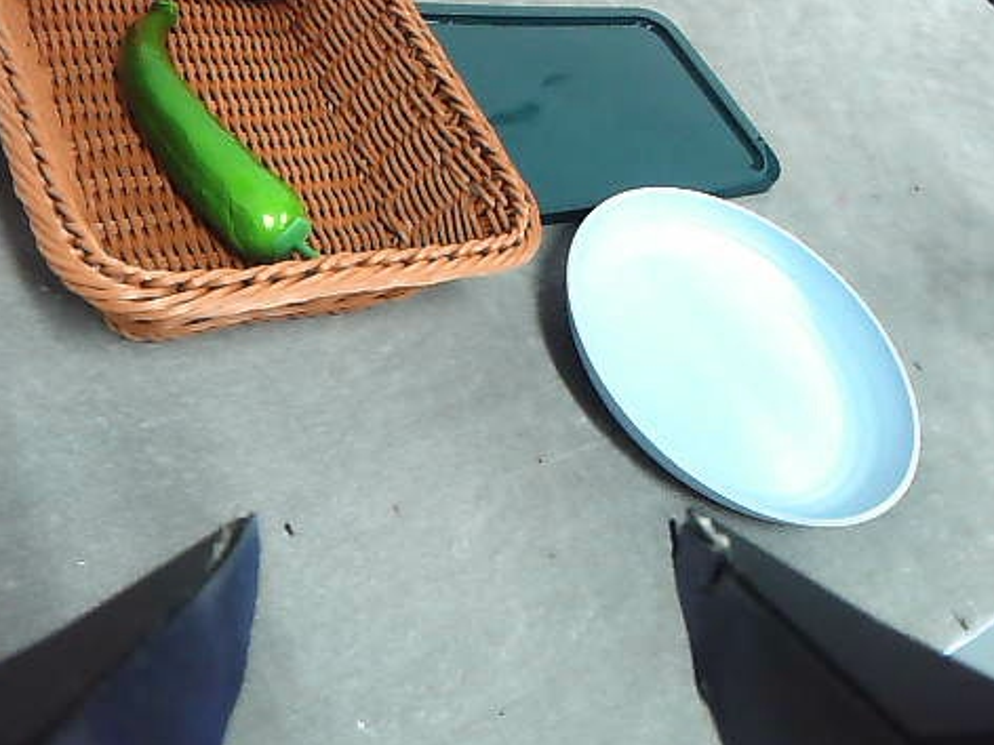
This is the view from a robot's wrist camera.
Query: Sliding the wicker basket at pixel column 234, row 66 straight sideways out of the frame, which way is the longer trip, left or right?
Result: right
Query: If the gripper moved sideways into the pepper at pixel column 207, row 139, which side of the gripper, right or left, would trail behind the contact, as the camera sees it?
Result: right
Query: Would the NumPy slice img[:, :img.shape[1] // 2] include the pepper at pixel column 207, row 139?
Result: yes
